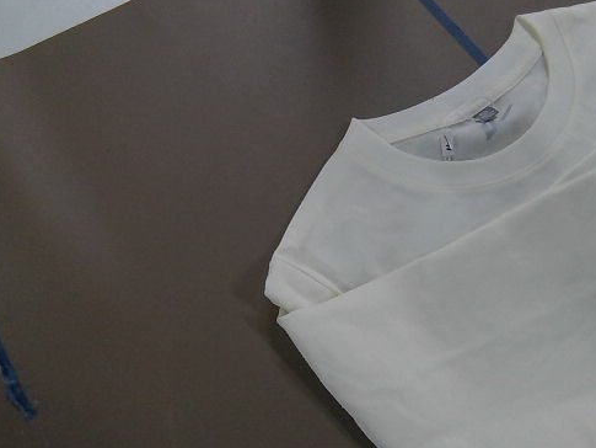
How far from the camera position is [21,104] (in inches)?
16.79

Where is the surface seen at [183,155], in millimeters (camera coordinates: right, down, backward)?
(-81, -48, -408)

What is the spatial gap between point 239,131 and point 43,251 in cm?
15.6

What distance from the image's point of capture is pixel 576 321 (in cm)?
35.2

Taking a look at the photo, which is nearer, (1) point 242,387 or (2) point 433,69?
(1) point 242,387

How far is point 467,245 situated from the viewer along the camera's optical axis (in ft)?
1.236

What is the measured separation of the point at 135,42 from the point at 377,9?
0.192m

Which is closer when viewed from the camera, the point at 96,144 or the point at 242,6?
the point at 96,144

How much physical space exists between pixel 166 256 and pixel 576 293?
26.6cm

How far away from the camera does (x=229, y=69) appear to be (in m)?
0.440

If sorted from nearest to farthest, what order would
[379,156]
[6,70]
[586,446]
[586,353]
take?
[586,446], [586,353], [379,156], [6,70]

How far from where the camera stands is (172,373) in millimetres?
345

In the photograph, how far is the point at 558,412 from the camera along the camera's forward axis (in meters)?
0.328

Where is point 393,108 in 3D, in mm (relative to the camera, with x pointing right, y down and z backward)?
(71, -85, -426)

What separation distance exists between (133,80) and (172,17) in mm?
65

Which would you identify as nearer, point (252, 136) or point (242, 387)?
point (242, 387)

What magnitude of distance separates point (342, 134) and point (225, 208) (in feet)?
0.330

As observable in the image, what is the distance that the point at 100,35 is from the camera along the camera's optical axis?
0.453 metres

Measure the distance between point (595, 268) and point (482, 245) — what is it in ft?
0.242

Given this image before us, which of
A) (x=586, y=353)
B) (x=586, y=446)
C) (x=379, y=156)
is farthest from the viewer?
(x=379, y=156)

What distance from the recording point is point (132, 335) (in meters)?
0.354

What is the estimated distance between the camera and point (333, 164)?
403 mm

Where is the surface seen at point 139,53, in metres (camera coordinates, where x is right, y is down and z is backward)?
(-0.121, -0.129, -0.446)
